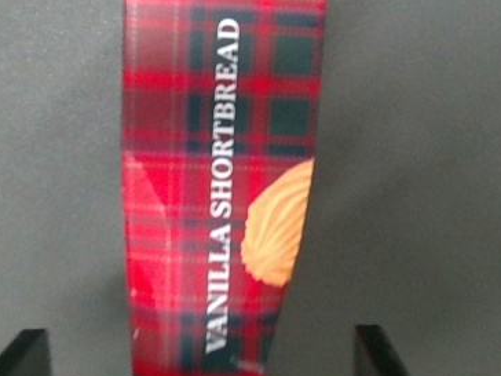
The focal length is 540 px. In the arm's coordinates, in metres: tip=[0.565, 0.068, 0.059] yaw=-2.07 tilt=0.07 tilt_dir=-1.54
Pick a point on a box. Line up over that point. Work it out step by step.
Box: pixel (214, 222)
Where the gripper would land: (198, 331)
Gap right in the picture ~ 0.005 m
Gap up in the picture ~ 0.046 m
Picture right, in the arm's axes = (cos(yaw), sin(yaw)) = (cos(-2.07), sin(-2.07)) = (-0.479, -0.878)
Picture up, in the arm's axes = (-sin(yaw), cos(yaw)) = (0.878, -0.479)
Move = gap right * picture right + gap up * picture up = 0.005 * (-0.479, -0.878) + 0.046 * (0.878, -0.479) = (0.038, -0.026) m
New position = tip + move = (0.565, 0.068) + (0.038, -0.026) = (0.603, 0.042) m
Length of the move = sqrt(0.038**2 + (-0.026)**2) = 0.046 m
Lined up to begin with (within 0.02 m)? 0.046 >= 0.02, so no
